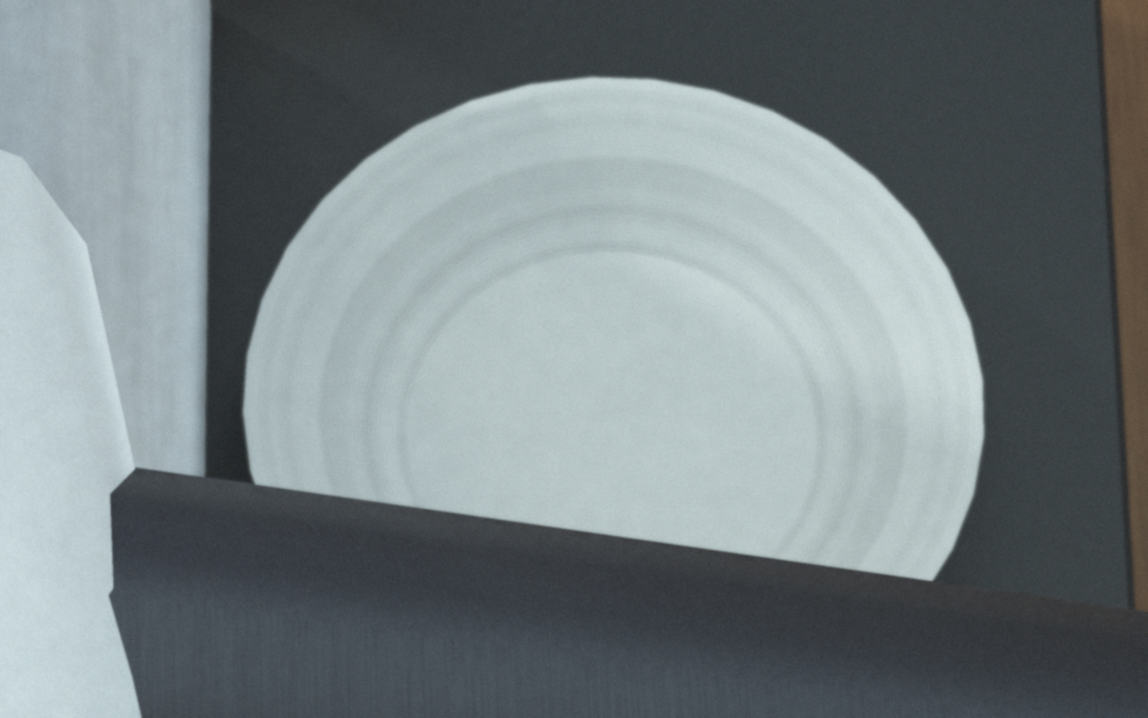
Tell me which of the spot at pixel [427, 612] and the plate at [625, 334] is more distant from the lens. Answer in JSON.
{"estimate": "plate at [625, 334]"}

Determine the additional camera distance of the spot at pixel [692, 328] over the spot at pixel [894, 582]. (Unit: metres) Answer in JSON.
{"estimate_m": 0.42}

What is the distance between the camera and the spot at pixel [667, 175]? (Unit: metres) Answer in JSON.
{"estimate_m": 0.95}

How far away does the spot at pixel [495, 459] sit from the point where this was shot? (Unit: metres) Answer in JSON.
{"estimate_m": 0.92}

From the camera's point of view, is the spot at pixel [970, 376] more than 2 m away? Answer in JSON.
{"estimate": false}

